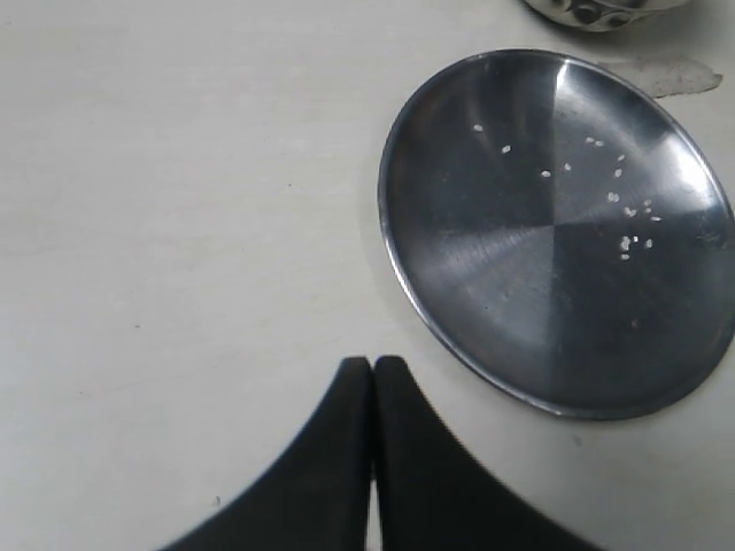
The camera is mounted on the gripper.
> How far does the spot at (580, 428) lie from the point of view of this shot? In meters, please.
0.267 m.
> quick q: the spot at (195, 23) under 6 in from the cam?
No.
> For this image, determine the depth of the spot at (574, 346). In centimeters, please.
27.8 cm.
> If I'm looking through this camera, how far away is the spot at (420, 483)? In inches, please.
2.8 in.
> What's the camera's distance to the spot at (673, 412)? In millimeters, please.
282 mm.
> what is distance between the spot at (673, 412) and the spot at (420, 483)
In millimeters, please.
260 mm.
